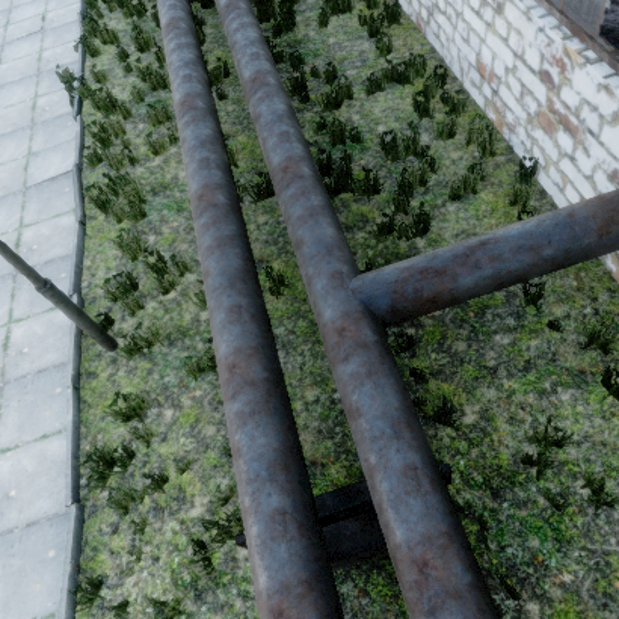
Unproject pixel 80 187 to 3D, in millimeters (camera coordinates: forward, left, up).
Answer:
(8555, 3768, 1982)

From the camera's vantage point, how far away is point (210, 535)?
4.80 meters

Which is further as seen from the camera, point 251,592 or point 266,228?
point 266,228

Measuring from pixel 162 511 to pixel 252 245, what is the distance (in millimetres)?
3673

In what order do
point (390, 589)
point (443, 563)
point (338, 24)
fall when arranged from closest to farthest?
point (443, 563)
point (390, 589)
point (338, 24)

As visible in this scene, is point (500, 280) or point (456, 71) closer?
point (500, 280)

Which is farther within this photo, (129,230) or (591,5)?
(591,5)

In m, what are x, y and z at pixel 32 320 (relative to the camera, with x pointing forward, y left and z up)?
(7.11, 3.85, -0.19)

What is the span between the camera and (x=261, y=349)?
4472 millimetres

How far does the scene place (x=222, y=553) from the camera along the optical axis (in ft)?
15.3

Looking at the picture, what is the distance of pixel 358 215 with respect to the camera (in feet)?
22.7

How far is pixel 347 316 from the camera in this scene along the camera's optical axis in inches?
172

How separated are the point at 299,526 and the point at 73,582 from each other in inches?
111

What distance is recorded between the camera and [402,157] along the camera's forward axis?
7.27 meters

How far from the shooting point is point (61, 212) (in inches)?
331

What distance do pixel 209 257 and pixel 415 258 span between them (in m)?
2.16

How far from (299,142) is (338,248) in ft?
6.07

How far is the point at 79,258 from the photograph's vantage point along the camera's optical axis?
24.6 feet

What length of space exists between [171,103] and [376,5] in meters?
4.48

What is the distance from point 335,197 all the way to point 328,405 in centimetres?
330

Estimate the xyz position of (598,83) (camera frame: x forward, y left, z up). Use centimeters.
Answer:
(481, -291, 225)

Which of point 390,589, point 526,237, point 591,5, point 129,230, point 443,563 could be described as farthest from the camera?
point 591,5

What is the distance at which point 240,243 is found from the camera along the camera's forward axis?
211 inches
